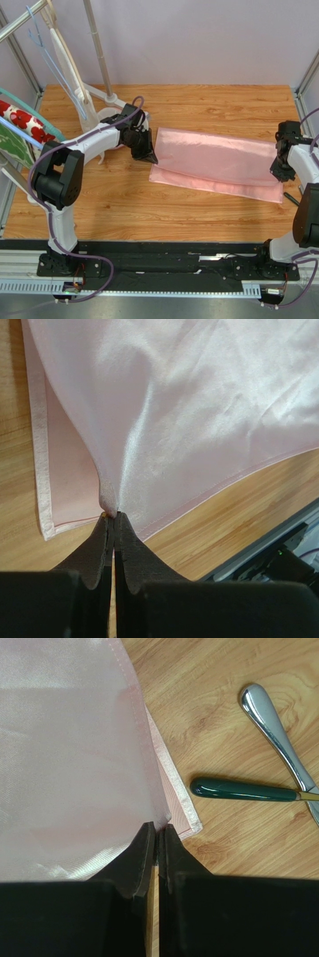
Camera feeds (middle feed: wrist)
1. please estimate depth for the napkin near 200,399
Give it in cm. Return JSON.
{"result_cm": 22.5}
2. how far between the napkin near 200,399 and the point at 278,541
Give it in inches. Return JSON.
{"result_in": 15.9}
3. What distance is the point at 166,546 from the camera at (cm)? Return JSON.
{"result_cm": 31.3}
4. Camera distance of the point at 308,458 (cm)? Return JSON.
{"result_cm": 43.9}
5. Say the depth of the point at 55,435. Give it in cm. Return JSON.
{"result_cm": 16.1}
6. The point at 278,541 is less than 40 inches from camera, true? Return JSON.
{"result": true}
